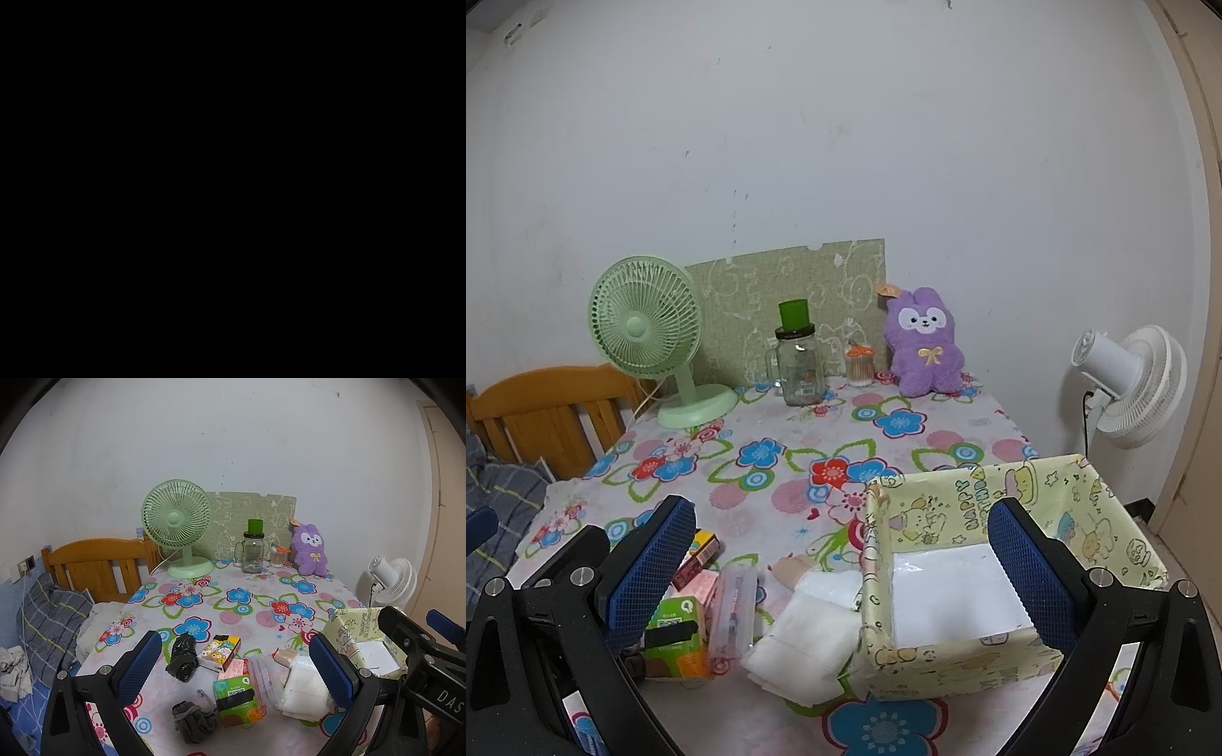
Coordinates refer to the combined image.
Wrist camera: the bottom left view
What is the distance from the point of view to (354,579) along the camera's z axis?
820mm

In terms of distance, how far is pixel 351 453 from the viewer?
532 millimetres

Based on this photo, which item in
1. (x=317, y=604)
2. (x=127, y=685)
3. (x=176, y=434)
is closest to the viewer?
(x=127, y=685)

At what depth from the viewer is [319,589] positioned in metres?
0.543

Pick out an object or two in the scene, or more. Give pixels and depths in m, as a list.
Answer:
- black crumpled bag (182, 657): 0.252 m
- wooden headboard (96, 564): 0.717 m
- green lid (255, 526): 0.580 m
- cartoon tissue pack (220, 652): 0.280 m
- flowered table (247, 611): 0.440 m
- green desk fan (178, 526): 0.475 m

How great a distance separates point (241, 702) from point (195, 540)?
460 mm

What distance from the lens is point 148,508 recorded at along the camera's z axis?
452 mm

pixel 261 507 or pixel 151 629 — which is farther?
pixel 261 507

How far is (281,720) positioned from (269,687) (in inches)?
2.29

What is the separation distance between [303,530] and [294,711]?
635 millimetres

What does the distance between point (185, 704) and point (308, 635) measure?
0.943ft

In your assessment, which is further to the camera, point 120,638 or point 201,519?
point 201,519

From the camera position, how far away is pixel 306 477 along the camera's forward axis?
60.7cm

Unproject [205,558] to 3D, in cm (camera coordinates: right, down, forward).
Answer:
(-11.9, -9.3, 71.1)

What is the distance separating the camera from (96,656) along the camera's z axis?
264 millimetres

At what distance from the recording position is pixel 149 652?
0.089m

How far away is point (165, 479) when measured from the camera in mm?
603

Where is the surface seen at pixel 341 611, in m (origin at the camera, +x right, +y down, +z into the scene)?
(0.185, 0.053, 0.270)
